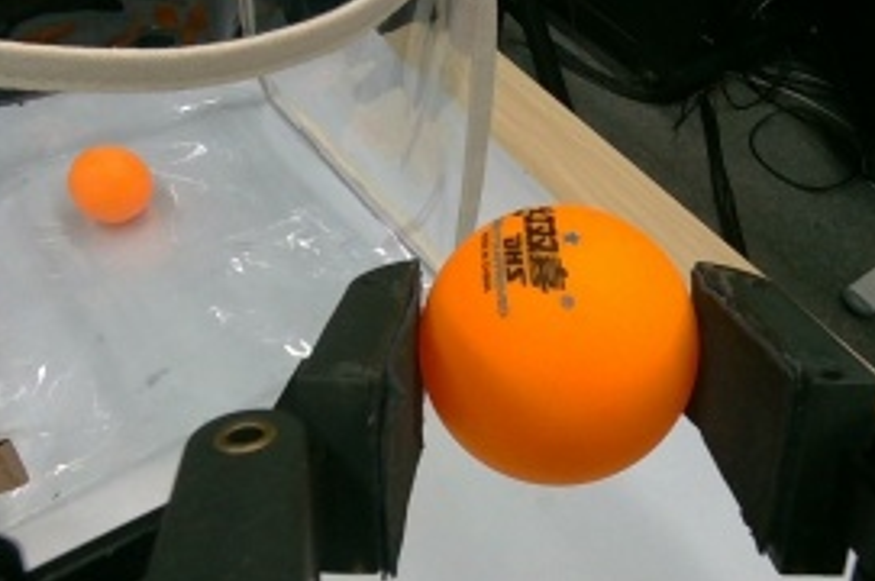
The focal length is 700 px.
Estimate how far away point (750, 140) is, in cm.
165.0
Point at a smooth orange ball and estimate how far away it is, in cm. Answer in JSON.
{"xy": [108, 175], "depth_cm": 36.2}
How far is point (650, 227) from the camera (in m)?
0.487
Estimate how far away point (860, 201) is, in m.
1.574
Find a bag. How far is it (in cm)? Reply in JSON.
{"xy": [40, 334], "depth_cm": 33.4}
